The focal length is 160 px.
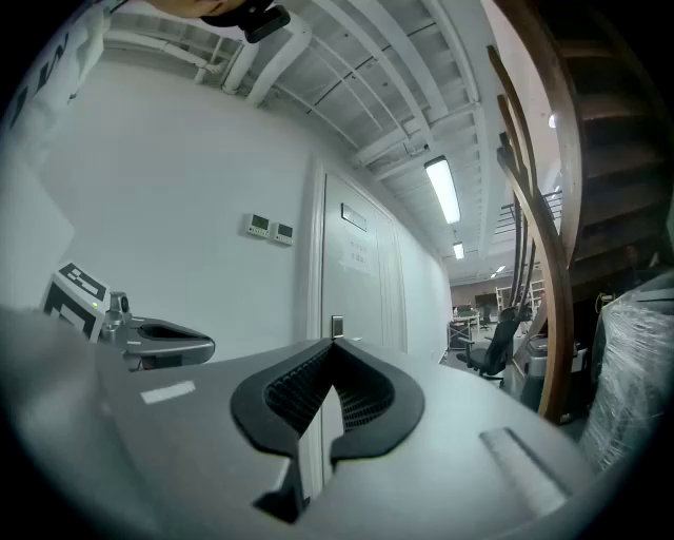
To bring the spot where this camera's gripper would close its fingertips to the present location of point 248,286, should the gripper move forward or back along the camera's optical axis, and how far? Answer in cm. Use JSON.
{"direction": "forward", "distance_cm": 38.7}

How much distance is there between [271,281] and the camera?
55.8 cm

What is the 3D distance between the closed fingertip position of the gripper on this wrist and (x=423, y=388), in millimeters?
72

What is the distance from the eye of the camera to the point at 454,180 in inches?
57.16

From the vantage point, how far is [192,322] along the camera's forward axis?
349 millimetres

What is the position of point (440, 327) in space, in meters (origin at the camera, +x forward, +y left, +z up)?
(2.574, -1.963, -1.150)

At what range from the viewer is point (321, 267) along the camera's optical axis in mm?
746

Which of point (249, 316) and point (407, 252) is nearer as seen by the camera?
point (249, 316)

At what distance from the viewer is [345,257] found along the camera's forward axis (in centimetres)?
89.0

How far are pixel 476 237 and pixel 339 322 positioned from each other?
364.6cm

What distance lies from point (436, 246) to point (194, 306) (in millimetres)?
3946

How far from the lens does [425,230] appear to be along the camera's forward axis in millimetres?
2602

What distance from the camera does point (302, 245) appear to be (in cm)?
69.1

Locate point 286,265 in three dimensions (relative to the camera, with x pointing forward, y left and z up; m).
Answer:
(0.617, 0.197, 0.005)

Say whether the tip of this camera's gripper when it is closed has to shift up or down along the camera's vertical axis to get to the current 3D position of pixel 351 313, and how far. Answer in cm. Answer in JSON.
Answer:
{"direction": "down", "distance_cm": 20.4}

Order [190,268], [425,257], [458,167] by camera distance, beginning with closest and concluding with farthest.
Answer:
[190,268], [458,167], [425,257]

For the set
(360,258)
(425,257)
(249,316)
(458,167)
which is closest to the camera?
(249,316)

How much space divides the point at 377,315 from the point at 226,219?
3.229ft

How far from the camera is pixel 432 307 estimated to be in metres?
2.217

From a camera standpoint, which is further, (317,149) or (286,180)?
(317,149)

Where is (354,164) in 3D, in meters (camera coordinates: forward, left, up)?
(1.159, -0.145, 0.833)

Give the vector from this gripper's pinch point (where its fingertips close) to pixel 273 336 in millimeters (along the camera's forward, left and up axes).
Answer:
(412, 219, -199)

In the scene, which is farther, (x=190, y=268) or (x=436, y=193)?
(x=436, y=193)

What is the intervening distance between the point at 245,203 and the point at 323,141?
2.699 feet

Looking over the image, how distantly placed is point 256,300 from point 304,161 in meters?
0.769

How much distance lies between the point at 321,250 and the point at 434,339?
2.402 metres

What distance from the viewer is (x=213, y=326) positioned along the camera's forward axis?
39.0 cm
